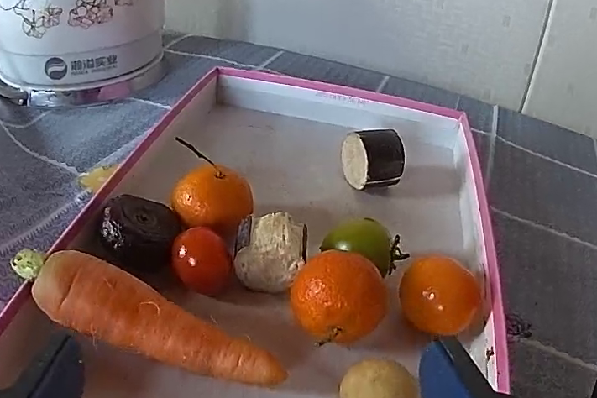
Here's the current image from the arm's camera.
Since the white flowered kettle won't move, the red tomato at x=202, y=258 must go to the left in the image to meet it.
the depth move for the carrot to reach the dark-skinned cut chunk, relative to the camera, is farther
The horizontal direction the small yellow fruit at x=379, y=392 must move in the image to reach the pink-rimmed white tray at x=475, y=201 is right.
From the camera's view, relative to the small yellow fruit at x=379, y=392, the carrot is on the left.
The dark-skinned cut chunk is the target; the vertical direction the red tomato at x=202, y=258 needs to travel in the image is up.
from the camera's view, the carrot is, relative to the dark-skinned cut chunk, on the left.
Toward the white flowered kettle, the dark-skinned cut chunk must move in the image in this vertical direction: up.
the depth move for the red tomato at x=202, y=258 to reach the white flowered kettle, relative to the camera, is farther
